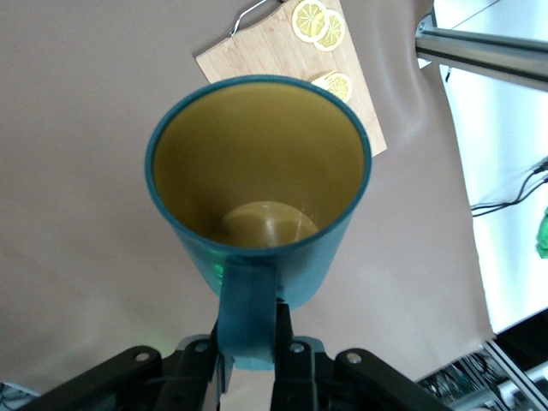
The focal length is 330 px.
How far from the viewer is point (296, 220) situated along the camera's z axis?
0.211 metres

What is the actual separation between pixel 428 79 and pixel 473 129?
18.9cm

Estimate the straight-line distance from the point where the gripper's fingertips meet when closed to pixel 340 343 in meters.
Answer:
0.970

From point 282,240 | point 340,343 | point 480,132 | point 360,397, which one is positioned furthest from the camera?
point 340,343

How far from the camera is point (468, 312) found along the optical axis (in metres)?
1.125

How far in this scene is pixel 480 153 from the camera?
76.6cm

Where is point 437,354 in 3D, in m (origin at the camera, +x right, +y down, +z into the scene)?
(0.606, 0.548, 1.237)

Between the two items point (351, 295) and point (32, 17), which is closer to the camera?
point (32, 17)

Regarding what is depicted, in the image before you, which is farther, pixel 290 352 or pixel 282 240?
pixel 282 240

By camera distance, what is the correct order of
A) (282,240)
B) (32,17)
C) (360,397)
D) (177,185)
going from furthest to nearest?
(32,17), (282,240), (177,185), (360,397)

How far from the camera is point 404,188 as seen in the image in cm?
76.2

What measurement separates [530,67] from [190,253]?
0.459 meters

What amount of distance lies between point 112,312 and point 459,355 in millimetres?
1256

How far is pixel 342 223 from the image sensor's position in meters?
0.111

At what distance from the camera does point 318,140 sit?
157 millimetres

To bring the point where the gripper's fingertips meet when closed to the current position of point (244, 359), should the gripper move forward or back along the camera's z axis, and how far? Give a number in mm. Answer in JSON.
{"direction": "back", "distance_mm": 49}

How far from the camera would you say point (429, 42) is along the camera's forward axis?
55.1cm

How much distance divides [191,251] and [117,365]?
43 millimetres

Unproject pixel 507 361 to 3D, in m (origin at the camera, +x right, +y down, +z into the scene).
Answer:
(0.828, 0.548, 1.182)

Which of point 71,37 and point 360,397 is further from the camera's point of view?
point 71,37

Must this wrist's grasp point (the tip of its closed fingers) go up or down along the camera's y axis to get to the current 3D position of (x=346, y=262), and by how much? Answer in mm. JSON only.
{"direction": "down", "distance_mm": 74}

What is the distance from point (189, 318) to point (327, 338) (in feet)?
1.424

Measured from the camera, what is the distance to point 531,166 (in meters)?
0.830

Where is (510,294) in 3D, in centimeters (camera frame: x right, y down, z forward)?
(81.0, 29.7, 113.8)

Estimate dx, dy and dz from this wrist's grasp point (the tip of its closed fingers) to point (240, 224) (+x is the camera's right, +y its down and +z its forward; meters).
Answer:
(-0.013, -0.052, 0.046)

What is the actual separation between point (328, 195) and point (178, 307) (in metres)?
0.714

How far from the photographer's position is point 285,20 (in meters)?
0.506
